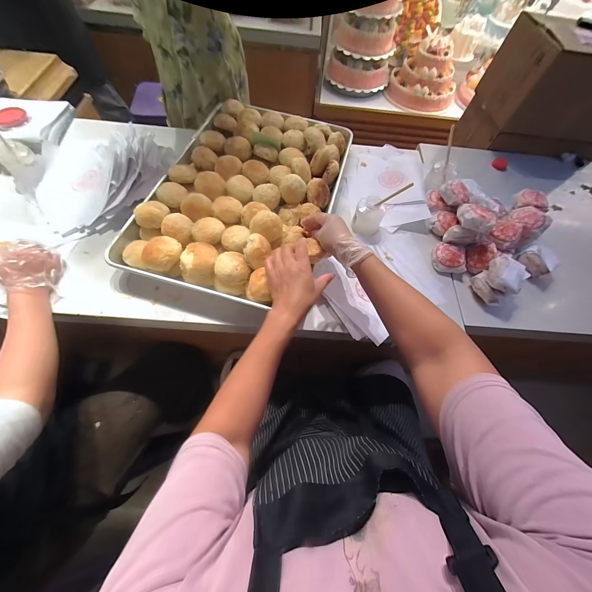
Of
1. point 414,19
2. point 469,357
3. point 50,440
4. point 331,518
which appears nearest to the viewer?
point 331,518

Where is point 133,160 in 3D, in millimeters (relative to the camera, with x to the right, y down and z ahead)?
(-356, -296, 547)

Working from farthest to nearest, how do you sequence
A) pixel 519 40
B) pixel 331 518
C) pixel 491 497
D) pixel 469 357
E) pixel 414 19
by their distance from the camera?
pixel 414 19 > pixel 519 40 > pixel 469 357 > pixel 331 518 > pixel 491 497

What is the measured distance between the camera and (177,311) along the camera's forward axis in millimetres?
493

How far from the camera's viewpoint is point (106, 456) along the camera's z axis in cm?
50.9

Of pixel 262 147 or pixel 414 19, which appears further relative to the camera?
pixel 414 19

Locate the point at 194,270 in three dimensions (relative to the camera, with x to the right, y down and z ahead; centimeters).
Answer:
(-18.9, -4.7, 46.6)

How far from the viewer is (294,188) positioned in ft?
1.806

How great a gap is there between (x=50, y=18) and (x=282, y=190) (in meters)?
1.248

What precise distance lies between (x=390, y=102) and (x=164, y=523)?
1.819 metres

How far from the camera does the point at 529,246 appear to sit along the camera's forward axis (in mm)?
580

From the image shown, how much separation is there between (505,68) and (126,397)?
4.300 feet

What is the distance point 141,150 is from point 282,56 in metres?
1.197

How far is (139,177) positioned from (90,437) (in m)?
0.558

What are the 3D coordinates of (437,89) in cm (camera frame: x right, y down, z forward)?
(74.2, -108.5, 131.3)

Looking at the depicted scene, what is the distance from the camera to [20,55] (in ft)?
2.597

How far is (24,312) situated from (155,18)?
70.0 centimetres

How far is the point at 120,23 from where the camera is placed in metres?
1.190

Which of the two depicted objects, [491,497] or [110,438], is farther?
[110,438]

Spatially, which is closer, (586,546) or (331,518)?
(586,546)

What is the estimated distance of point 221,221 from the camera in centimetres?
52.4

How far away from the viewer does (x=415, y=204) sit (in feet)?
2.058

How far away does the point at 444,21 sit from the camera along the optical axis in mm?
1427
